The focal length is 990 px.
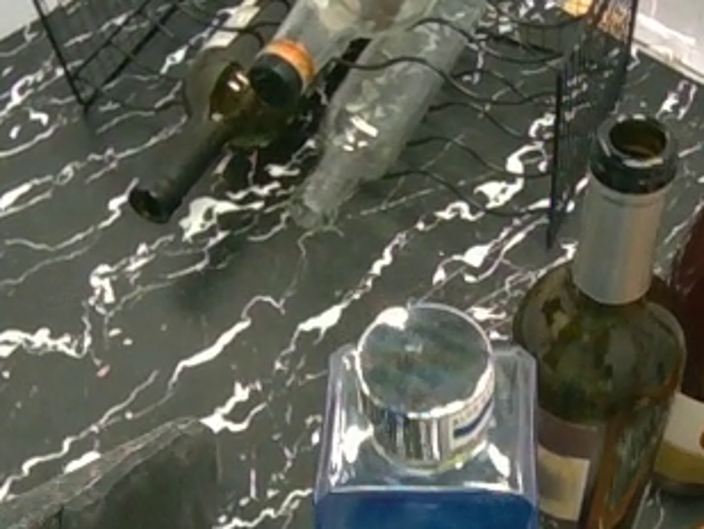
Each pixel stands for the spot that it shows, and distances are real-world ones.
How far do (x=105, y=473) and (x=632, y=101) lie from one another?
0.691 metres

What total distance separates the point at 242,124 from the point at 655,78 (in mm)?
324

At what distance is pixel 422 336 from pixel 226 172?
1.649 feet

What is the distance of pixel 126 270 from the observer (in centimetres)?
67.9

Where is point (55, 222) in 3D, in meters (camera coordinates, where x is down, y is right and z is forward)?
(-0.027, -0.192, 0.711)

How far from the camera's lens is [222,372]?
0.621 meters

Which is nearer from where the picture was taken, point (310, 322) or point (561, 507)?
point (561, 507)

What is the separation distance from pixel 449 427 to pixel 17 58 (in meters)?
0.674

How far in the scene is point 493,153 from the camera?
0.719 metres

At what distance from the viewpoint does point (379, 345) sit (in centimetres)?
24.3

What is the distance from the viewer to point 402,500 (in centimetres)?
25.4

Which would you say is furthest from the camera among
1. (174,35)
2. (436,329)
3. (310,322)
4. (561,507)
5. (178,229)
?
(174,35)

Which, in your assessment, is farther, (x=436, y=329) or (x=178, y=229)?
(x=178, y=229)

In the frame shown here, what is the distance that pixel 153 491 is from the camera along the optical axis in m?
0.129

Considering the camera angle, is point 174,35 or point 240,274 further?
point 174,35

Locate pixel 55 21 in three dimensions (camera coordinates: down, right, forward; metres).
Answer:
(-0.190, -0.226, 0.849)

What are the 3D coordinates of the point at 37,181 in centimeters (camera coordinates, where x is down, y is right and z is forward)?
(-5.6, -21.0, 73.7)

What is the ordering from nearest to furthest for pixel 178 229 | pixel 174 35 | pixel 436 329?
1. pixel 436 329
2. pixel 178 229
3. pixel 174 35

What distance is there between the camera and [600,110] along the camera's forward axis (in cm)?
74.1

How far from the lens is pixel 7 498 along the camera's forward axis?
58.1 centimetres

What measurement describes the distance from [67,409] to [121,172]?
0.630ft

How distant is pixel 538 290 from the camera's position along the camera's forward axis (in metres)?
0.391

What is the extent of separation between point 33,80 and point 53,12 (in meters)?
0.082
